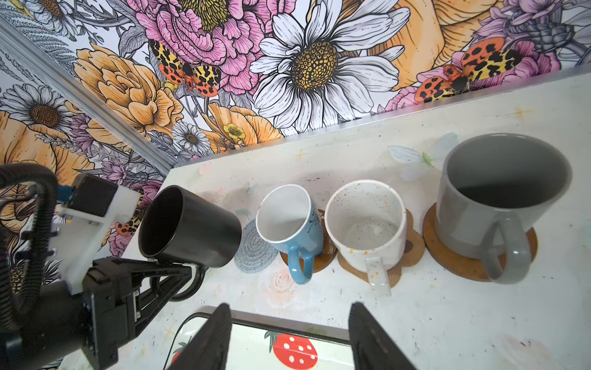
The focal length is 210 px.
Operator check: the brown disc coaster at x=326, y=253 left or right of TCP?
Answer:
right
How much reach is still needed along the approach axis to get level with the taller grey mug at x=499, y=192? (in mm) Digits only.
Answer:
141
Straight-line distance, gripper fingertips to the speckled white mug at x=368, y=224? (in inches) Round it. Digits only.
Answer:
10
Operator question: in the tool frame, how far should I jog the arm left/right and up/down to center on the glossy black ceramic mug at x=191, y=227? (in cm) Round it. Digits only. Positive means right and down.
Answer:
(-11, 5)
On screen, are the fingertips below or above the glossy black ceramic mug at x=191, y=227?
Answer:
Below.
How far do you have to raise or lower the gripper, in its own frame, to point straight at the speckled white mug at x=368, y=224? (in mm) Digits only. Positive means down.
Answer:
94
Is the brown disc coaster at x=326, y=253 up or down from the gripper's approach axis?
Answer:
down
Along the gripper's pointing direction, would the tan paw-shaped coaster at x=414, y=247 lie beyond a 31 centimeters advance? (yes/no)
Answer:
No.
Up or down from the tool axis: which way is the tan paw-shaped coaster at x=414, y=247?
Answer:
down
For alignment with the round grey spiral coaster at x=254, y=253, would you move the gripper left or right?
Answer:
left
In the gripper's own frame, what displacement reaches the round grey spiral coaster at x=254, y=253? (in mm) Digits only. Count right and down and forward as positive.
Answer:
(-63, 183, 247)
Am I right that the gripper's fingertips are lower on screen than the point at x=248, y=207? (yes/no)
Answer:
Yes.
